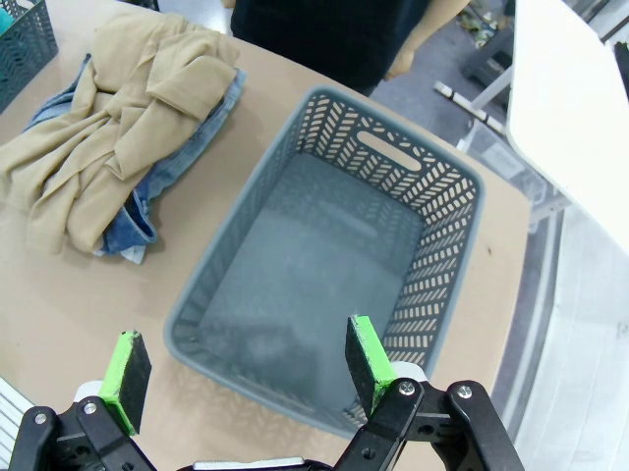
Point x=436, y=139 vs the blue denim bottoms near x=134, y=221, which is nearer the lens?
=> I'd say the blue denim bottoms near x=134, y=221.
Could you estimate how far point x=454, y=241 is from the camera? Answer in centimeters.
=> Maybe 36.6 cm.
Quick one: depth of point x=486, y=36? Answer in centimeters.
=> It's about 204.5 cm away.
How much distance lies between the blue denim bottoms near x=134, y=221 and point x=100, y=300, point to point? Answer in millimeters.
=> 115 mm or so.
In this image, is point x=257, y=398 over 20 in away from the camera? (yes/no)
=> no
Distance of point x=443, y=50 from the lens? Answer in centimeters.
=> Looks like 192.6 cm.
